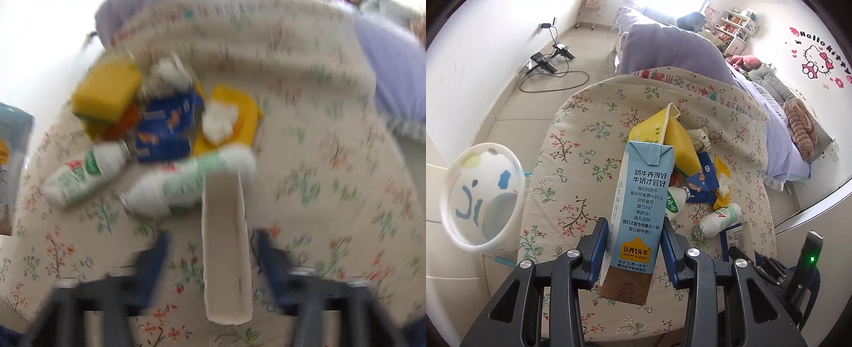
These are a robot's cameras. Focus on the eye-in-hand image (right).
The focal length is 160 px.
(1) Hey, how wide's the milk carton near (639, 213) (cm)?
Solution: 3.4 cm
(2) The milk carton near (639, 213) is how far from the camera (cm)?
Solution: 10.2 cm
